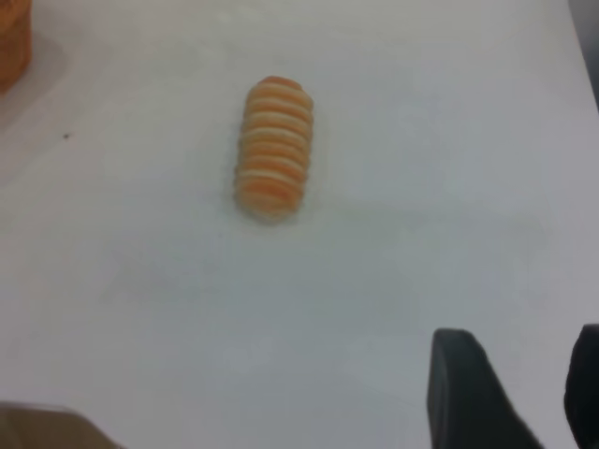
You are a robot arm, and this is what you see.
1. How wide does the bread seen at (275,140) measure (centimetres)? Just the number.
6.0
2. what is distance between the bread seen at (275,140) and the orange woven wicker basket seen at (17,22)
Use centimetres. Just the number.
24.3
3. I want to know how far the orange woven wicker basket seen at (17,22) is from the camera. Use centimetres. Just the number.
49.0
